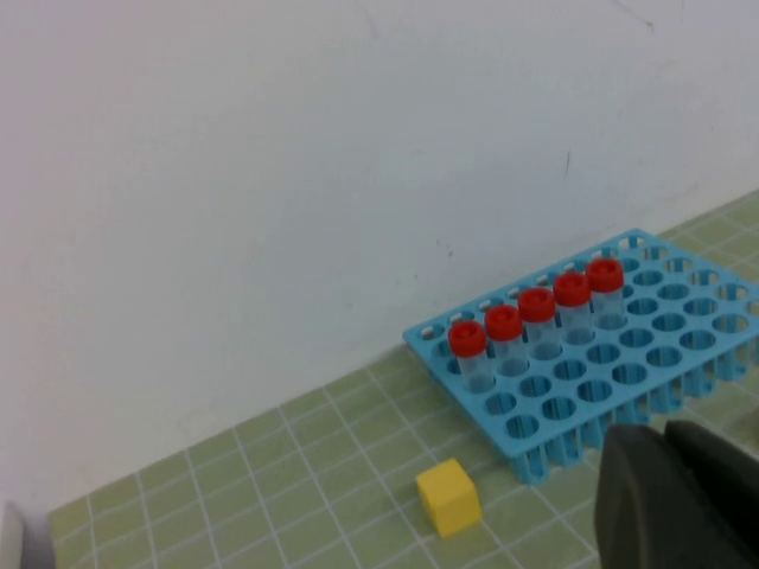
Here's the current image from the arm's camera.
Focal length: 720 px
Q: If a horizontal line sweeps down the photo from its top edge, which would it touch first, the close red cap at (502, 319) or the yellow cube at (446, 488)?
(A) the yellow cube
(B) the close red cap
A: B
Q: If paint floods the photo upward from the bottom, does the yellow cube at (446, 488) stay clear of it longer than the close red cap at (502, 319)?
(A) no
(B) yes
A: A
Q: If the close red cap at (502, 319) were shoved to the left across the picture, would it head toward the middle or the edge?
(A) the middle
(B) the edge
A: A
